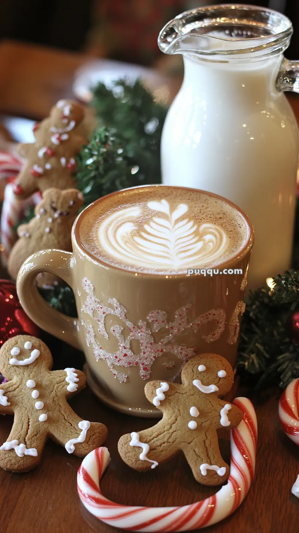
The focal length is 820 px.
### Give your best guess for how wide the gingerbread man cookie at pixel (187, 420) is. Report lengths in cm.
5.3cm

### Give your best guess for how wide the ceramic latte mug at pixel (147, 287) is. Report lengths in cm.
10.1cm

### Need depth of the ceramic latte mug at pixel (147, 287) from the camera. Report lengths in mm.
370mm

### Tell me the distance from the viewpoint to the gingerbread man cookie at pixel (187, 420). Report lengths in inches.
14.8in

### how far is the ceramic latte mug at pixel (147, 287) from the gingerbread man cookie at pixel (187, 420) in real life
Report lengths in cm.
6.5cm

